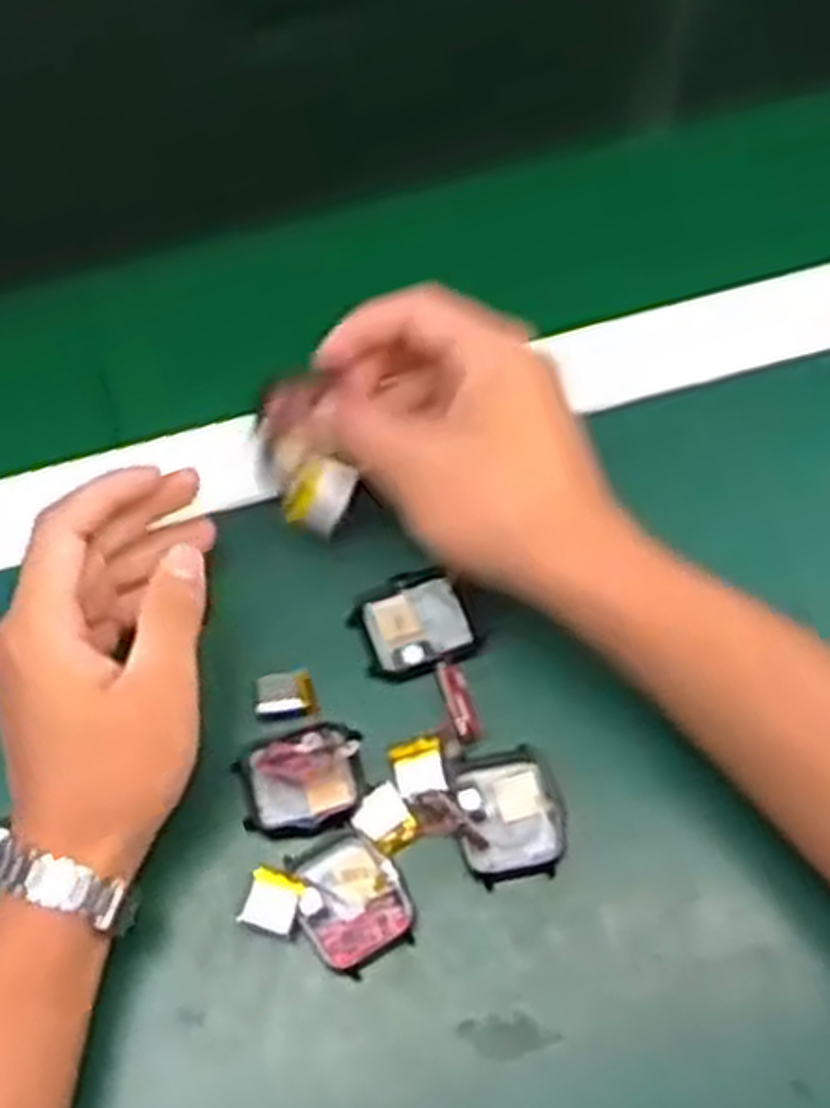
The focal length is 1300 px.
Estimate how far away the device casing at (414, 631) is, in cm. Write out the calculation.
Endpoints: (366, 645), (465, 603)
Real span: about 4.2 cm
Apparent span = sqrt((465 - 366)^2 + (645 - 603)^2) = 108 px
Depth = focal length * real span / apparent span = 1300 * 4.2 / 108 = 50.6 cm
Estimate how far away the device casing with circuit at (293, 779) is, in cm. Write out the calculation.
Endpoints: (240, 779), (365, 779)
Real span: about 4.7 cm
Apparent span = 365 - 240 = 125 px
Depth = focal length * real span / apparent span = 1300 * 4.7 / 125 = 48.9 cm
